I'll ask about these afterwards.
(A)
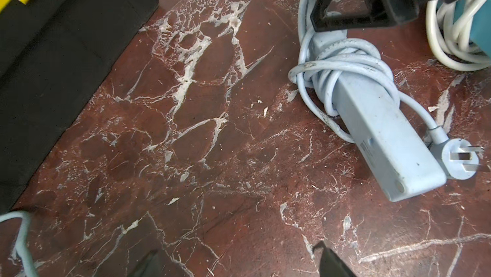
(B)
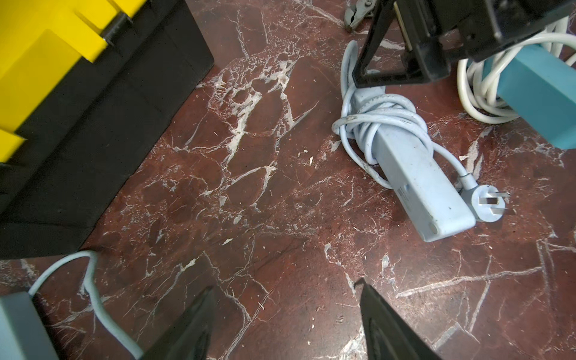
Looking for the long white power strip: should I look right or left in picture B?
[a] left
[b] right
[b]
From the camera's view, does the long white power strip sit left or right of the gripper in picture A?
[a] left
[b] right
[b]
